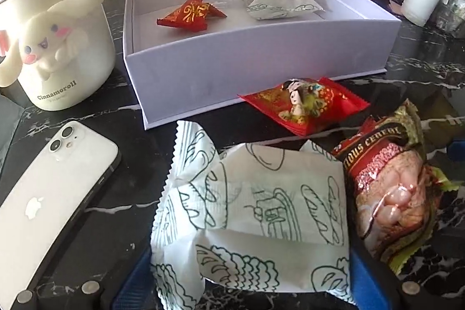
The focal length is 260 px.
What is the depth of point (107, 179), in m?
0.147
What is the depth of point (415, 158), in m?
0.091
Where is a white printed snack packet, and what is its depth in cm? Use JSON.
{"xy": [254, 216], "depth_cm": 8.6}
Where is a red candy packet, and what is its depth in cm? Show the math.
Location: (307, 105)
Edge pixels: (297, 79), (314, 132)
Size in the image = √((314 - 297)² + (132 - 79)²) = 56 px
True size ≈ 3.6 cm
Distance from the camera = focal length · true size / size in the image = 260 · 3.6 / 56 = 16.7 cm
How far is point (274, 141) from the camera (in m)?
0.166
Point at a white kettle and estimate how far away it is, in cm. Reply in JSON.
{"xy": [52, 36], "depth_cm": 11.1}
